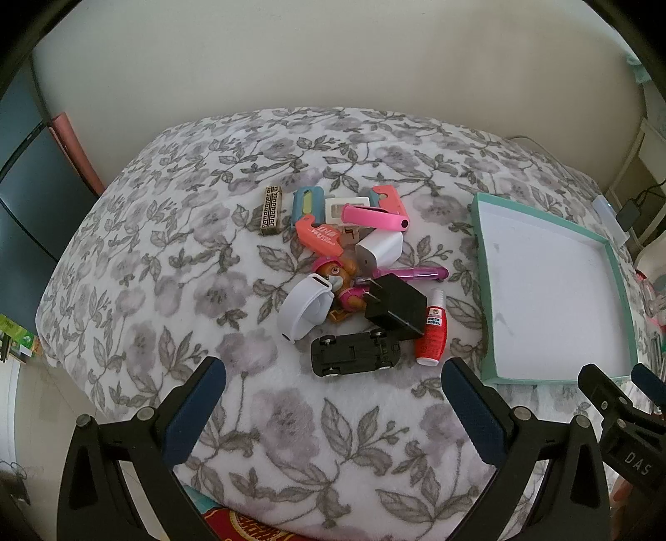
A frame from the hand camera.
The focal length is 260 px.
### Depth estimate for the spot at <321, 326>, please.
9.5 inches

### Depth reading at the spot at <218, 482>?
6.7 inches

### camera distance: the spot at <272, 154> less than the spot at <279, 465>? (yes/no)
no

